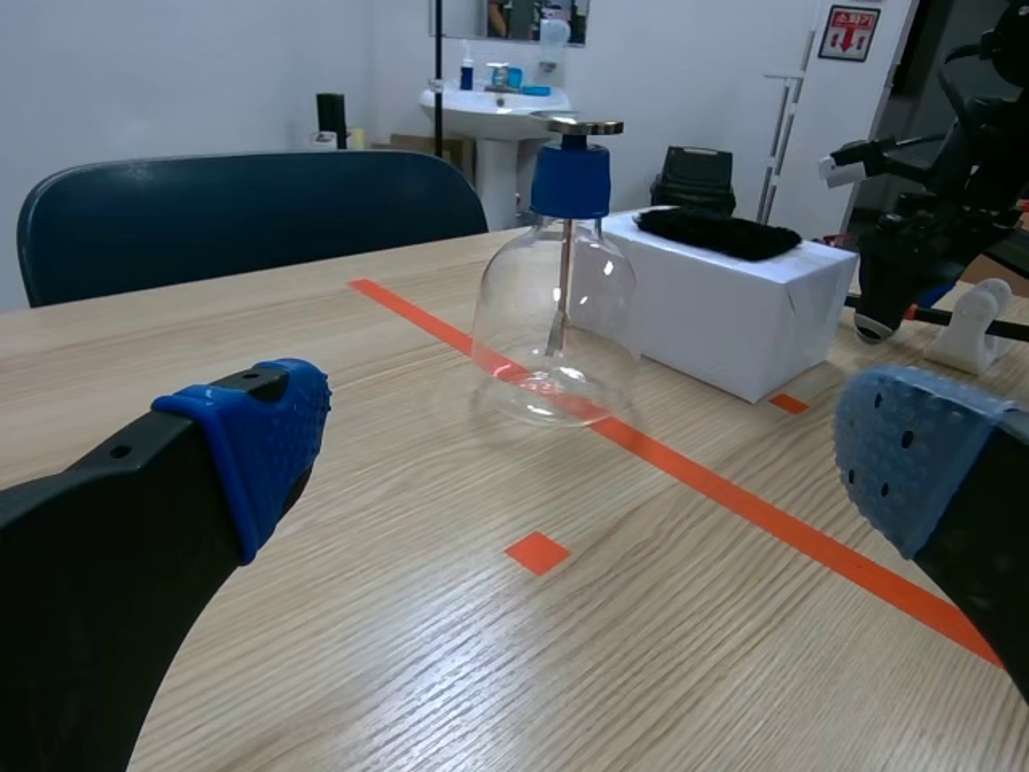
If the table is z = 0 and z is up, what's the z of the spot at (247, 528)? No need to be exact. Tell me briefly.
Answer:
Its height is 116 mm.
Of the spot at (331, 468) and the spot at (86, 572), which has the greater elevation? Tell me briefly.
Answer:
The spot at (86, 572) is higher.
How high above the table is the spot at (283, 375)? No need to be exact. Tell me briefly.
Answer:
Its height is 133 mm.
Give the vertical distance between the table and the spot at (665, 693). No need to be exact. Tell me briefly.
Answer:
It's 0 mm up.
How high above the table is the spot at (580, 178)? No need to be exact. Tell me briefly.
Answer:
Its height is 126 mm.
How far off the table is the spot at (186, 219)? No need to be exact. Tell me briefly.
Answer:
Its height is 29 mm.
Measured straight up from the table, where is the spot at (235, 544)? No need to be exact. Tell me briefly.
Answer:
Its height is 114 mm.
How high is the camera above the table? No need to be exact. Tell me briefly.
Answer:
It's 182 mm up.
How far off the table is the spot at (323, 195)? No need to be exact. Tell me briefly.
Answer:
Its height is 36 mm.
